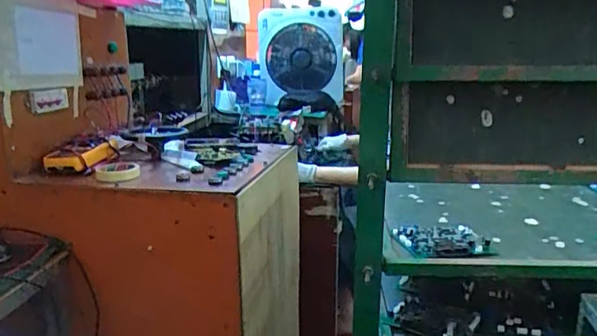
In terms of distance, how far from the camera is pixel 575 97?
67.2 centimetres

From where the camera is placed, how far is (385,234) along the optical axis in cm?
84.6

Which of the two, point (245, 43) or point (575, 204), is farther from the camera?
point (245, 43)

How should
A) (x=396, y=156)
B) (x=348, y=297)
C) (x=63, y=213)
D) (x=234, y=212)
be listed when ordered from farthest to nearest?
1. (x=348, y=297)
2. (x=63, y=213)
3. (x=234, y=212)
4. (x=396, y=156)

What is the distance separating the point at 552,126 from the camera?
2.293ft

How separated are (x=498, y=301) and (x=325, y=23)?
175.0 centimetres

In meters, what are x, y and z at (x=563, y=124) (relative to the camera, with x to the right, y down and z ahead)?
(0.369, -0.060, 0.693)

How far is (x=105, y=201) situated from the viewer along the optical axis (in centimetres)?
104.2

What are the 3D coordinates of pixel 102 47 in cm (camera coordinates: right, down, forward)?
(-52.8, -32.6, 134.3)

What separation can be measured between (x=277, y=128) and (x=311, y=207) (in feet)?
1.079

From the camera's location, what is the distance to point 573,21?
75.2 centimetres

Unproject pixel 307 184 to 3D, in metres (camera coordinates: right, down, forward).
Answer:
(0.027, 0.050, 1.537)

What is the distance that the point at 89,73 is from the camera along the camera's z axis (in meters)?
1.303

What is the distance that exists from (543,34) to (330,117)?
1251 millimetres

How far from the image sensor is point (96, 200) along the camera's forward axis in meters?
1.043

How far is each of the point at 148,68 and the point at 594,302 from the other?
1830 mm

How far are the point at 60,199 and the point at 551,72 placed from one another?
37.15 inches

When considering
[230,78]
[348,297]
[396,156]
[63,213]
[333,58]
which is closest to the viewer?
[396,156]

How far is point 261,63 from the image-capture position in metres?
2.495

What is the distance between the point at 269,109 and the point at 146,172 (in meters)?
1.078

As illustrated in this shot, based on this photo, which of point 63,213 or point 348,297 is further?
point 348,297

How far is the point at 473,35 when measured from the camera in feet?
2.855

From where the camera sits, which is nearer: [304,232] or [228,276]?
[228,276]
